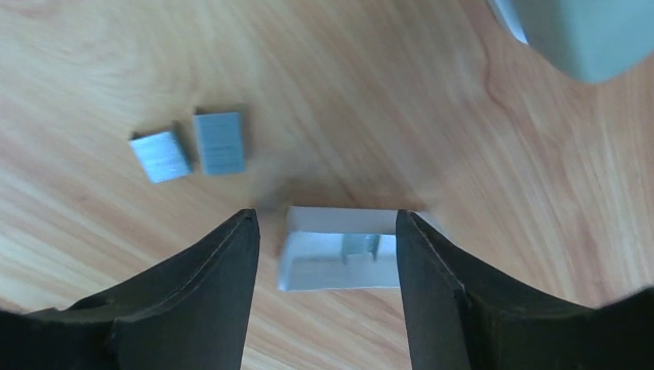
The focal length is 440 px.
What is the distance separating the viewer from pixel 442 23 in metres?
0.123

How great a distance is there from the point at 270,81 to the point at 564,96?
0.328ft

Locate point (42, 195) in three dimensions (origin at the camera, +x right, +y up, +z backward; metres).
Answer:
(-0.087, -0.003, -0.134)

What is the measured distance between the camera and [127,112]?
0.401 ft

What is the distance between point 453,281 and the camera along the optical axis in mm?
85

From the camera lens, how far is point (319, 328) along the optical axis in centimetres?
20.6

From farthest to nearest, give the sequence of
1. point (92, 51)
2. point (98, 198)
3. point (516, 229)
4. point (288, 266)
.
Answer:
point (516, 229)
point (288, 266)
point (98, 198)
point (92, 51)

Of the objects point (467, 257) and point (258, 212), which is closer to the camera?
point (467, 257)

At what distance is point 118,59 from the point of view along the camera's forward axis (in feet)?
0.370

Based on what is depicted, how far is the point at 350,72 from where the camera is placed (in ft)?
0.418

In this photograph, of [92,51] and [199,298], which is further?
[92,51]

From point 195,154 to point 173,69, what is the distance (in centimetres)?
2.8

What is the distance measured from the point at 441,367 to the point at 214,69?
3.62 inches

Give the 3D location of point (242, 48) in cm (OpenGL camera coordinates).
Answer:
(-2.3, 3.7, -11.7)

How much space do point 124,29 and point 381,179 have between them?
0.304 feet

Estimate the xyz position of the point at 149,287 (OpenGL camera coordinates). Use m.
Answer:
(-0.033, -0.019, -0.083)

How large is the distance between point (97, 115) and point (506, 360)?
11.6 cm

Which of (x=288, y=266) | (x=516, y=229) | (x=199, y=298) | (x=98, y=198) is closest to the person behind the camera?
(x=199, y=298)

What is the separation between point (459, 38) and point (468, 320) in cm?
8.7

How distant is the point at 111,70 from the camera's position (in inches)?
4.49

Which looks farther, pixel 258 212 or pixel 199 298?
pixel 258 212

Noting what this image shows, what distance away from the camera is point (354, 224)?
0.160 metres

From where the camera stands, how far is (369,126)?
0.461 feet
